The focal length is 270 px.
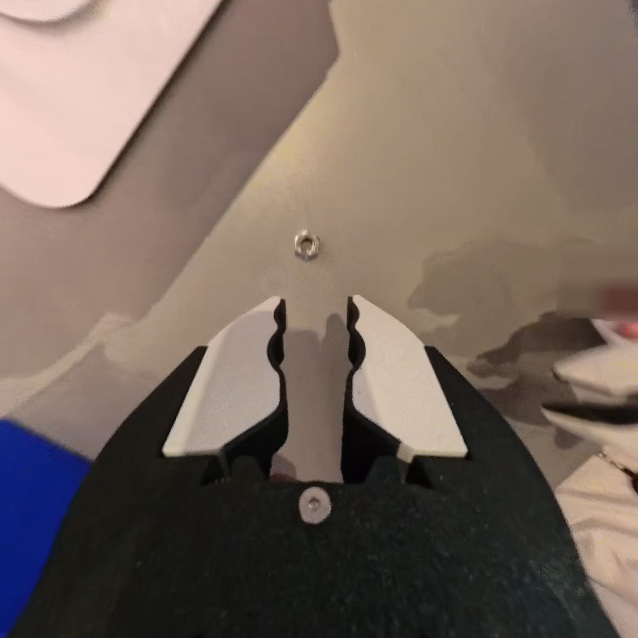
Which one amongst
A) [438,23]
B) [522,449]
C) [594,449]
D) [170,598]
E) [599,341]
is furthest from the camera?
[594,449]

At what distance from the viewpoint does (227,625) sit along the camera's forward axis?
3.7 cm

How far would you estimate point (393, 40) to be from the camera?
0.163m

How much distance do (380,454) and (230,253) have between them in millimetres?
161

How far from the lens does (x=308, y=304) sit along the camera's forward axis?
7.98 inches

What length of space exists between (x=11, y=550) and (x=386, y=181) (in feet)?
1.002

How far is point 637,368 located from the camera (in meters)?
0.133

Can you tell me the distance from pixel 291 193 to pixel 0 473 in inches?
9.95

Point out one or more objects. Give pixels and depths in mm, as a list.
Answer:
- small silver hex nut (307,246): 191 mm
- grey table (449,155): 186 mm

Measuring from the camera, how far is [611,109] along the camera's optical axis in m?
0.192

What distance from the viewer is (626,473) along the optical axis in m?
0.349

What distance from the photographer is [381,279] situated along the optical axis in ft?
0.672

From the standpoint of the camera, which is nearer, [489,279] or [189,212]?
[189,212]

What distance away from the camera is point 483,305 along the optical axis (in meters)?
0.223

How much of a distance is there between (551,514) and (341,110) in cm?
20.9

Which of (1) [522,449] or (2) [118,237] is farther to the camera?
(2) [118,237]

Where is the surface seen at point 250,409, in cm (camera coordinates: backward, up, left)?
(-7.1, -2.4, 1.8)

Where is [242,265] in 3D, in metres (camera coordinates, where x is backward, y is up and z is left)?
(-0.188, 0.038, 0.054)
